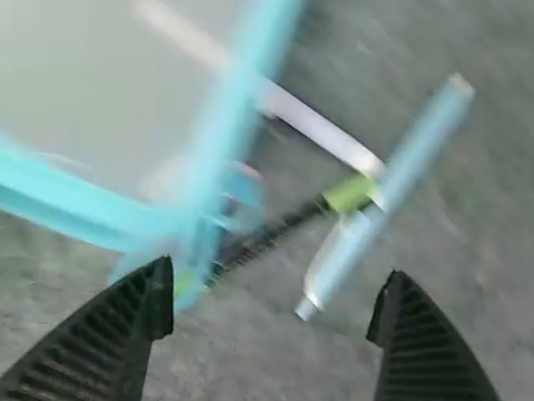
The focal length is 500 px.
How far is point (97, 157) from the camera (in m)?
0.254
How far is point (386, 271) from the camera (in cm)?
26.8
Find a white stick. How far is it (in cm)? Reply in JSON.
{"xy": [297, 118], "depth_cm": 25.2}
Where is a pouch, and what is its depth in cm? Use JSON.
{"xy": [73, 64], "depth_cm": 24.6}
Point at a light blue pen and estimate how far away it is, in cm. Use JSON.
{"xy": [396, 178], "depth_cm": 26.0}
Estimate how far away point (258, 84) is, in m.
0.247
